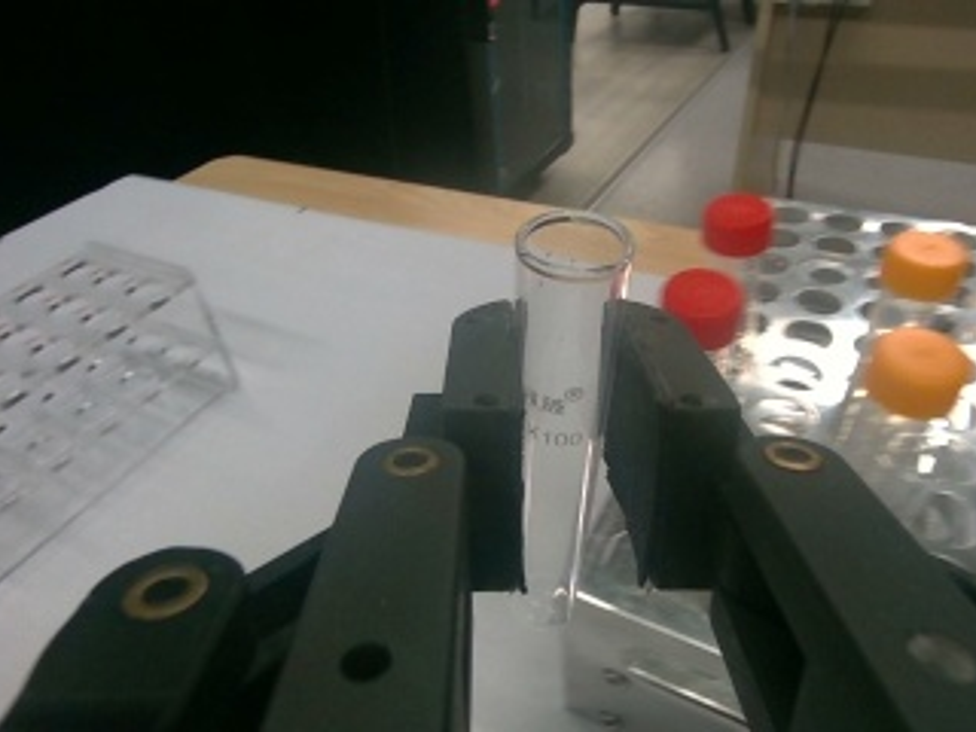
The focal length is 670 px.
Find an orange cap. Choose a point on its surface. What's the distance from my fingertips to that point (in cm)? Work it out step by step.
Where the fingertips would meet: pixel (567, 404), depth ≈ 11.2 cm
Orange cap: pixel (922, 367), depth ≈ 14.7 cm
Ahead = object depth - fingertip depth = 14.7 - 11.2 = 3.5 cm
Right of the fingertips ≈ 8.2 cm
Down from the fingertips ≈ -0.6 cm
Distance = √(ahead² + right² + down²) = √(3.5² + 8.2² + (-0.6)²) = 8.9 cm
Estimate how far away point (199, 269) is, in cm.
45.6
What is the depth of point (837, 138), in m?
1.334
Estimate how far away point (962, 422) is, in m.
0.207
